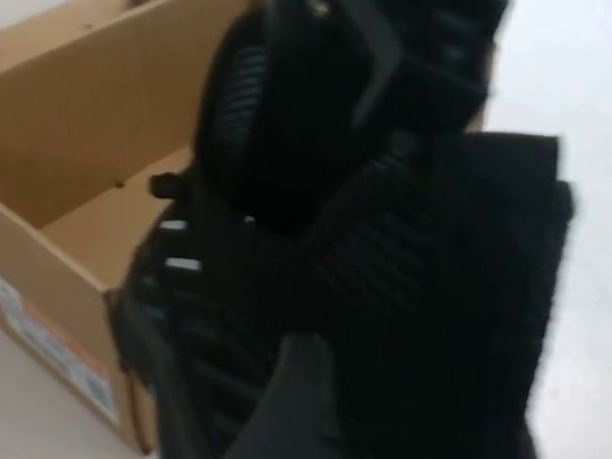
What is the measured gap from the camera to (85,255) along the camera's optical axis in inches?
21.78

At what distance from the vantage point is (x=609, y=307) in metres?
0.527

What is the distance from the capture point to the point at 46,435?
457 mm

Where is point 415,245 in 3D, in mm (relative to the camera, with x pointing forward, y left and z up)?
(162, -21, -3)

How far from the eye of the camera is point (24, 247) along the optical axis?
39.8cm

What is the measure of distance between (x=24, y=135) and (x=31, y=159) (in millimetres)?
19

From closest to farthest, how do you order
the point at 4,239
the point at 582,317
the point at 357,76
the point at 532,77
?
the point at 357,76, the point at 4,239, the point at 582,317, the point at 532,77

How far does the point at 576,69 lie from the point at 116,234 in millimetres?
436

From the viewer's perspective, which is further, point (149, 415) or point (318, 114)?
point (149, 415)

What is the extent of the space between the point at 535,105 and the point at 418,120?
57.2cm

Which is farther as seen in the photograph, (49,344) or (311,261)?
(49,344)

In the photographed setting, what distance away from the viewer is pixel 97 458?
446mm

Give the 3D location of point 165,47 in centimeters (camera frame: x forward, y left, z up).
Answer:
(59.1, 10.2, 13.2)

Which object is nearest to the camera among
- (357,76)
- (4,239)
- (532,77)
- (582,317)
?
(357,76)

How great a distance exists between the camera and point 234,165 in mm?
170

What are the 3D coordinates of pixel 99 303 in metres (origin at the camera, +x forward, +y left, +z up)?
(0.360, 0.092, -0.033)

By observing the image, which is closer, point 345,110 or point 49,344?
point 345,110

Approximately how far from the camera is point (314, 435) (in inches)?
3.40

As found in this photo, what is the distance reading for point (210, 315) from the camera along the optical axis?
19.1 cm

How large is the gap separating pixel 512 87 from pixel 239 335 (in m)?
0.590

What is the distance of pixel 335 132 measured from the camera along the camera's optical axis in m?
0.160

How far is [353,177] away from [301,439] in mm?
83
